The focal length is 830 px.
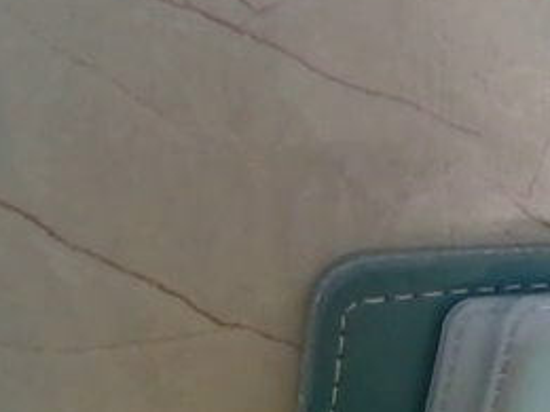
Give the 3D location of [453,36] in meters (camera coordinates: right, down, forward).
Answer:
(0.015, -0.015, 0.071)

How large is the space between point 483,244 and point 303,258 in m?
0.019

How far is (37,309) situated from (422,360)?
3.7 cm

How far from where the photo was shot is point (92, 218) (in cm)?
7.0

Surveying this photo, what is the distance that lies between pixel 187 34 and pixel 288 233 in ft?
0.065

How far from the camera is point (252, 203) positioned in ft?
0.238

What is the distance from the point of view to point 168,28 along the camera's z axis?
0.213 feet

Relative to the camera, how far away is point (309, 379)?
0.265 feet

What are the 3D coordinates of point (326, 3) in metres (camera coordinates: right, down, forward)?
(0.004, -0.016, 0.067)

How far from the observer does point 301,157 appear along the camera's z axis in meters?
0.072

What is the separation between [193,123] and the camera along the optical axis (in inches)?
2.69

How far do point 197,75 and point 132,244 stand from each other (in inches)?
0.61

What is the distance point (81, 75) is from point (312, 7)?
0.060ft

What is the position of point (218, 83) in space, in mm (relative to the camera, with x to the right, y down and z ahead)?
(-4, -10, 68)

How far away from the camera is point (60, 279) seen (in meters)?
0.071

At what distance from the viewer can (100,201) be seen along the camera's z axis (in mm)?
69

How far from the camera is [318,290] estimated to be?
78 millimetres
